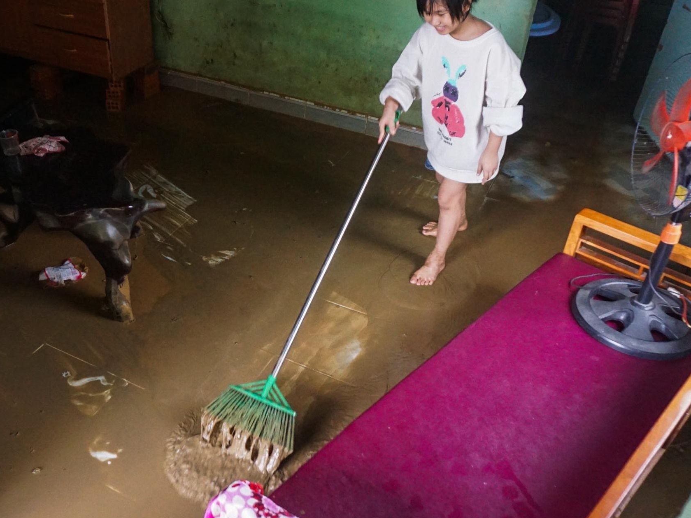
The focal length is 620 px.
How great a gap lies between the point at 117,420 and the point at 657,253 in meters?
1.78

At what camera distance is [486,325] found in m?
2.01

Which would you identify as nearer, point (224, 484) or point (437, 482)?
point (437, 482)

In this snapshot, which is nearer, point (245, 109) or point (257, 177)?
point (257, 177)

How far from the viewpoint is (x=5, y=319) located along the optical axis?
7.76 ft

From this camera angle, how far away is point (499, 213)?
3.24 meters

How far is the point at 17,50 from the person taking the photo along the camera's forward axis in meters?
3.91

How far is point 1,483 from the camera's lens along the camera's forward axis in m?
1.83

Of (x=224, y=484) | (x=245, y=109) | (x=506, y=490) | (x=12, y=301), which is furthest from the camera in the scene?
(x=245, y=109)

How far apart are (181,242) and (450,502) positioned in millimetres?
1794

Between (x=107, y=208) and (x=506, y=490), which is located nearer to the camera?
(x=506, y=490)

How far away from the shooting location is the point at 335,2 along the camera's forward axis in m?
3.55

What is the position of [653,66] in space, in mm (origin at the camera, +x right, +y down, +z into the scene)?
(1973, -1235, 3962)

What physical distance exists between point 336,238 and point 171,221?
1.12 metres

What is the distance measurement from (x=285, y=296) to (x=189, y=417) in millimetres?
689

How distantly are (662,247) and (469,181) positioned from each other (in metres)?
0.78

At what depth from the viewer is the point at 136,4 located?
3745 millimetres

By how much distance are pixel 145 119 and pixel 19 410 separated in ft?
7.40

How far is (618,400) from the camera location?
5.82 ft

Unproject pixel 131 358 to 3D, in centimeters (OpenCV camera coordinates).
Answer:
(-78, 37, 226)

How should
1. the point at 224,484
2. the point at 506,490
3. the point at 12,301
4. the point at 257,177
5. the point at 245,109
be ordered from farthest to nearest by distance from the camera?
the point at 245,109, the point at 257,177, the point at 12,301, the point at 224,484, the point at 506,490

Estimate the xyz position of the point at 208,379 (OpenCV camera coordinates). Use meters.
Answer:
(-0.49, 0.43, 2.19)

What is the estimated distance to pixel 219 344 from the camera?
2.34 m
